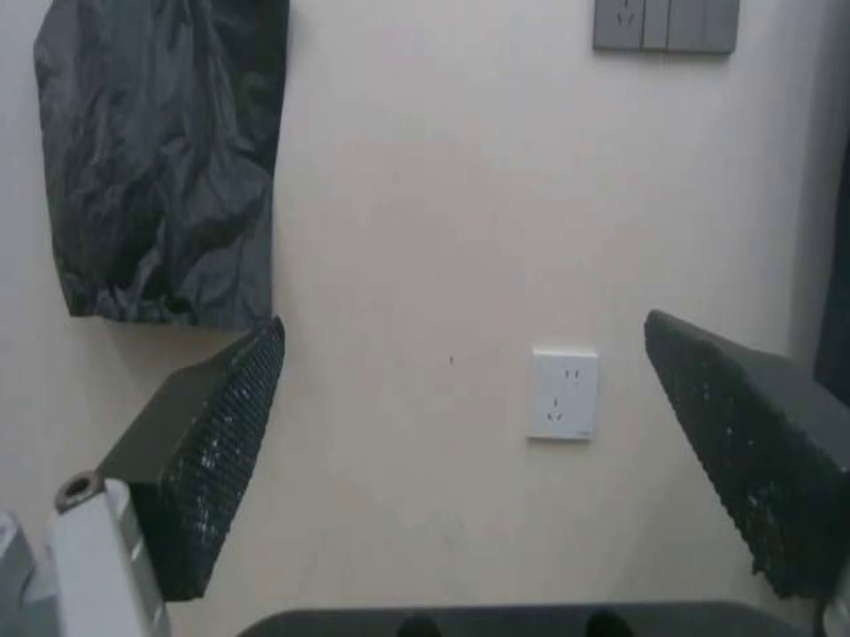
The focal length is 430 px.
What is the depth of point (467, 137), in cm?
53.0
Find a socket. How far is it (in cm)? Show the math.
Pixel: (562, 394)
Endpoints: (527, 392), (597, 394)
Size in pixels = √((597 − 527)² + (394 − 392)²) = 70 px
True size ≈ 9.6 cm
Depth = focal length × true size ÷ size in pixels = 430 × 9.6 ÷ 70 = 59.0 cm
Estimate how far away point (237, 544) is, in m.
0.588
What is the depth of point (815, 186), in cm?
56.5
